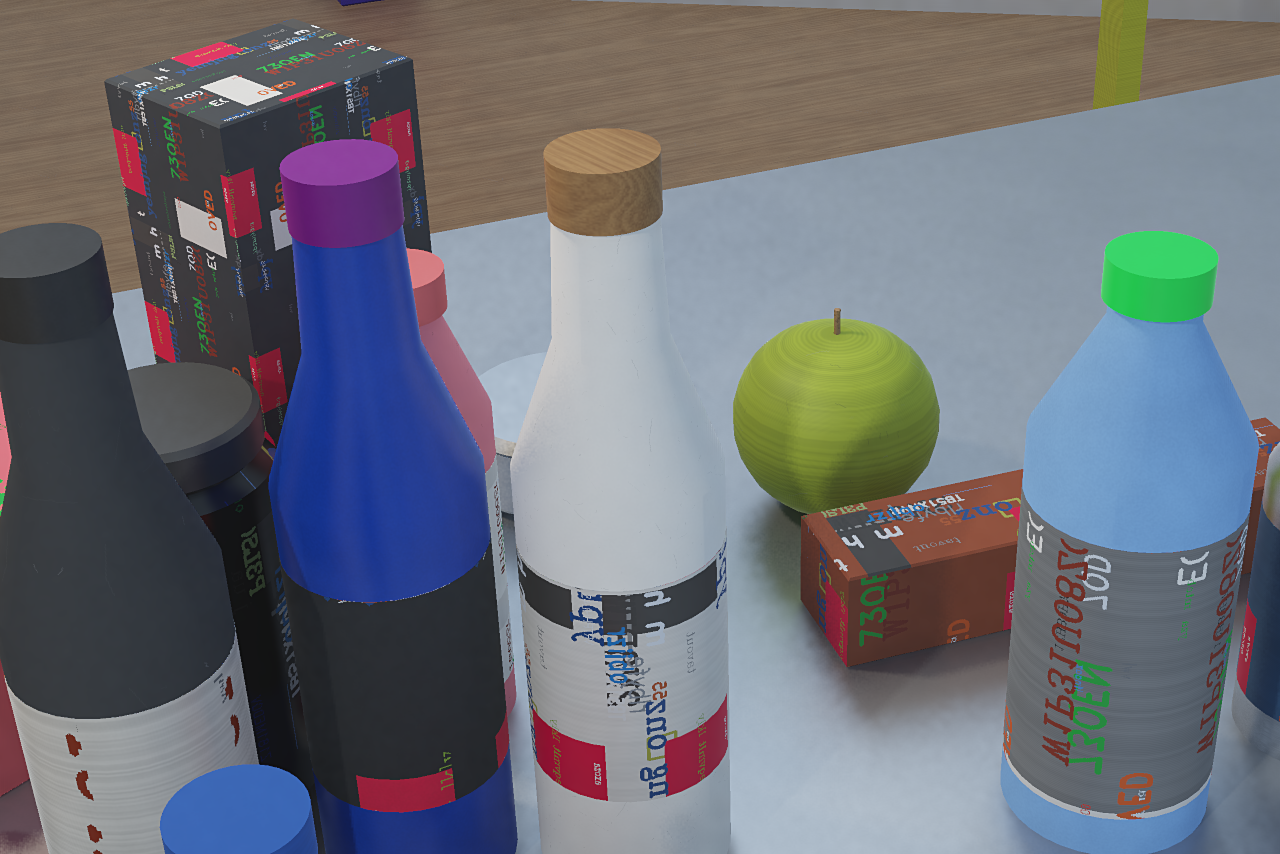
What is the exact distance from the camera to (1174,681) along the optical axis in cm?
56.8

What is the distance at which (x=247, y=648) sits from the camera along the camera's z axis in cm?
58.8

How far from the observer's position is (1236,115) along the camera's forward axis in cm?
110.7

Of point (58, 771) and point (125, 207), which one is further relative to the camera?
point (125, 207)

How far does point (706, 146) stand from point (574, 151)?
2561 millimetres

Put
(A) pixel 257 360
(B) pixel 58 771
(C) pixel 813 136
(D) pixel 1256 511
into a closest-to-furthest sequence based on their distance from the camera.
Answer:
(B) pixel 58 771, (A) pixel 257 360, (D) pixel 1256 511, (C) pixel 813 136

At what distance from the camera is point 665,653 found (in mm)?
546

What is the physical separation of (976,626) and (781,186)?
404mm

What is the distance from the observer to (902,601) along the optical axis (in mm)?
679

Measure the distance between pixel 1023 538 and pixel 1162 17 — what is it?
121.48 inches

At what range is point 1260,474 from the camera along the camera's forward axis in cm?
71.4

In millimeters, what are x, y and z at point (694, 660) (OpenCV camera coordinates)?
(15, 66, 554)

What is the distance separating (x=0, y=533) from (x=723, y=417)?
1.315ft

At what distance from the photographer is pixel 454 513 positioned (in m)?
0.531

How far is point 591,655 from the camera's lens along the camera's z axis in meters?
0.545

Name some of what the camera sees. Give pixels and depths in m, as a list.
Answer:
- bottle [1128,564]: 0.547 m

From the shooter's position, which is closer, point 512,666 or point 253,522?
point 253,522

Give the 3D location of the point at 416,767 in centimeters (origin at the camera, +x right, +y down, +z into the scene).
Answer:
(-6.4, 9.8, 56.3)
